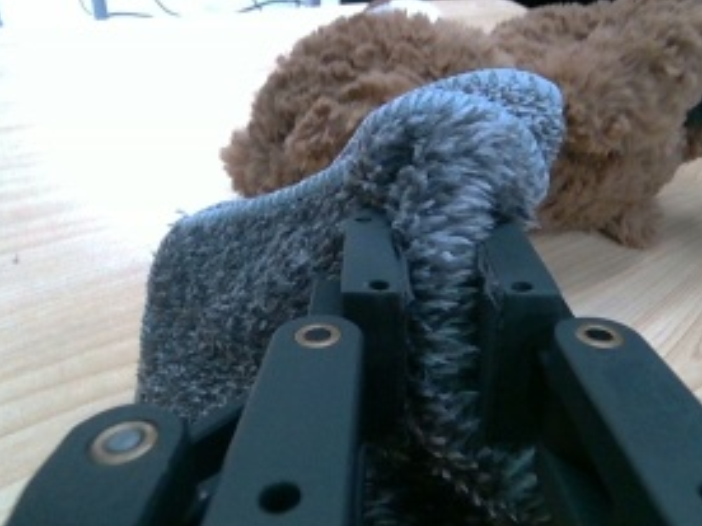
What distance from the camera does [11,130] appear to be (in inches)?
13.65

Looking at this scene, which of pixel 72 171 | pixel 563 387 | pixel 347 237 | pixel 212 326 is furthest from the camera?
pixel 72 171

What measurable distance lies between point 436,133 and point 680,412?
6.6 centimetres

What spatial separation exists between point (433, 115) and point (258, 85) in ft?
1.155

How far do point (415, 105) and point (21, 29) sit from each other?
0.469 metres

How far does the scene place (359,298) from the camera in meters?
0.083

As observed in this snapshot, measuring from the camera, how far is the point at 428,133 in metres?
0.106

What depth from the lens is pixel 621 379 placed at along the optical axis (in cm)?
6.4

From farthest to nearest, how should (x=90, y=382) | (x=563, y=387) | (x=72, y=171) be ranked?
1. (x=72, y=171)
2. (x=90, y=382)
3. (x=563, y=387)

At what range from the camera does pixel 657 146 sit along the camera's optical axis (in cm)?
26.6

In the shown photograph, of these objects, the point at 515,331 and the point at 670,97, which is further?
the point at 670,97

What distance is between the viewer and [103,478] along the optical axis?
0.187ft

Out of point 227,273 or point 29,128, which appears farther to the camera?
point 29,128

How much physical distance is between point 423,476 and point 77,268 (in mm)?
225

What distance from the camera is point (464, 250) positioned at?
0.095 m

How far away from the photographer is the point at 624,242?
12.85 inches

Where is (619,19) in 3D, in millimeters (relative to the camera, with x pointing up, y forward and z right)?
(121, 262, 133)

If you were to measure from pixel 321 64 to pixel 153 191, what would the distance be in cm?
13.4

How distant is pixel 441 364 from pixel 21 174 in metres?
0.306

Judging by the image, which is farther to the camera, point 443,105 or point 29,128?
point 29,128

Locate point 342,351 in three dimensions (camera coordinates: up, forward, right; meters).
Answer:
(-0.012, 0.073, -0.001)

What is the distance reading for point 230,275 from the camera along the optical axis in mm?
141

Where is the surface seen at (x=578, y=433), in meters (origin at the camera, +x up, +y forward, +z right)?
(-0.022, 0.069, 0.029)
